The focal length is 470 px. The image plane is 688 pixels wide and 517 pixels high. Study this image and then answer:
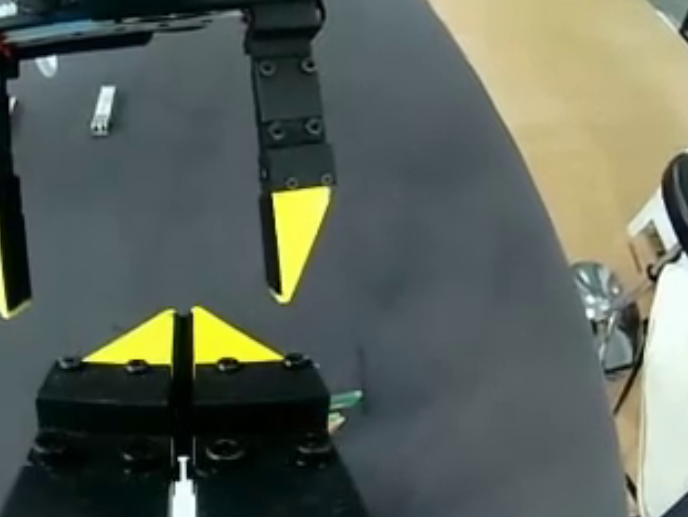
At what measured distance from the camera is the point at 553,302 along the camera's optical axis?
325 mm

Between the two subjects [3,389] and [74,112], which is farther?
[74,112]

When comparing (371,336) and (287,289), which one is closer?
(287,289)

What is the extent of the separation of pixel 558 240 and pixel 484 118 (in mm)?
134

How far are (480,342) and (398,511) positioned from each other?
0.387 ft

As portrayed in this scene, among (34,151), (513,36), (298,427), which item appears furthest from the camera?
(513,36)

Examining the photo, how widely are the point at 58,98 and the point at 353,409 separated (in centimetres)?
35.6

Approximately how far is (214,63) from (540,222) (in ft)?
1.059

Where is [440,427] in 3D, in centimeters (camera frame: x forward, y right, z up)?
(27.2, 6.4, -10.4)

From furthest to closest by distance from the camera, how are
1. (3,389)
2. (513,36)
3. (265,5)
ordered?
(513,36), (3,389), (265,5)

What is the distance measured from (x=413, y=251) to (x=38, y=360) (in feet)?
0.841

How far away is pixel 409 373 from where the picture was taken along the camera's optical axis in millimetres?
286

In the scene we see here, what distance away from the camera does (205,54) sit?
1.308 feet

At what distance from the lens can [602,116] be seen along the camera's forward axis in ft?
5.480

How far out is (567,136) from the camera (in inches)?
61.99

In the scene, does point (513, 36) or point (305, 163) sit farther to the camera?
point (513, 36)

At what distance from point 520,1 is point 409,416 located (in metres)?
2.401

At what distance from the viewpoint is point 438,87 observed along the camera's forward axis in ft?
1.385

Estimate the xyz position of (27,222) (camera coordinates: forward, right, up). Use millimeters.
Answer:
(283, -225, 17)

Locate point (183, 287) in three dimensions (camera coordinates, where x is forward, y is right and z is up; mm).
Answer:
(287, -101, -20)

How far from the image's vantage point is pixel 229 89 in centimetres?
37.8

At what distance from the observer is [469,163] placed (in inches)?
14.95

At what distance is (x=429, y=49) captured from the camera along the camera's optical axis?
0.452m
